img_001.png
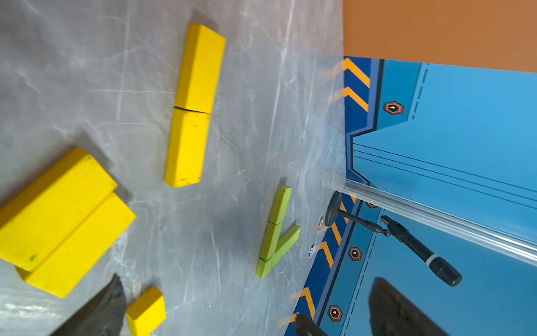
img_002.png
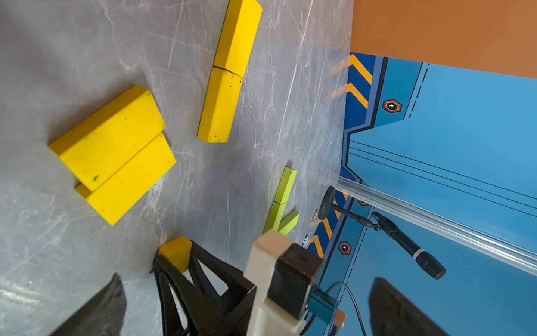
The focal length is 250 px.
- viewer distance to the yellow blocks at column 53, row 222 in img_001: 13.0cm
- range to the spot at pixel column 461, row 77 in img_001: 48.4cm
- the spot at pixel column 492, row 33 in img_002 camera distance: 42.0cm
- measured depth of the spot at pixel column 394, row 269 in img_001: 88.9cm
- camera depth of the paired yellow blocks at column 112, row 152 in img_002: 14.1cm
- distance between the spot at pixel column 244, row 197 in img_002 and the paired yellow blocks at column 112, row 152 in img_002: 21.8cm
